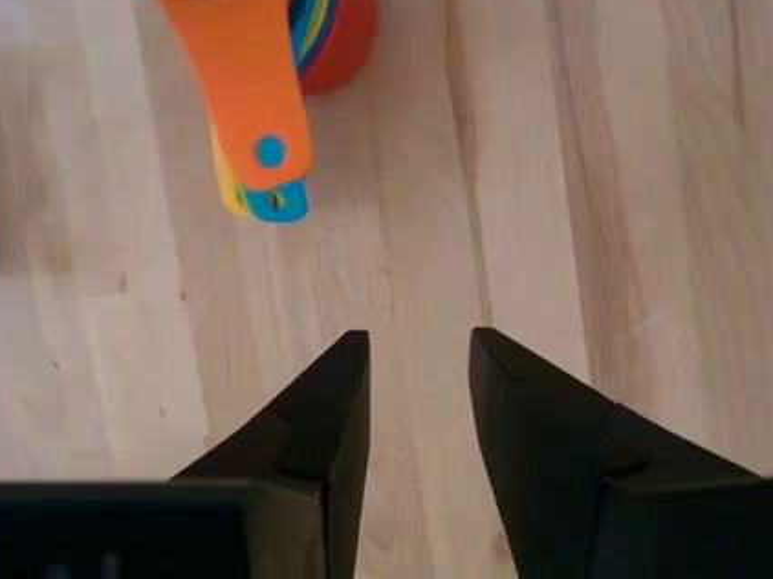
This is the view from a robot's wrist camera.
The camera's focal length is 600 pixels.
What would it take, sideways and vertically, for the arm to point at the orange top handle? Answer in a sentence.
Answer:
To face the orange top handle head-on, the hand should translate 6.2 cm to the left and 6.9 cm up.
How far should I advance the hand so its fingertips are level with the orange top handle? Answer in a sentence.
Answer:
Only counting the approach direction, the orange top handle is forward of the fingertip plane by 15.3 cm.
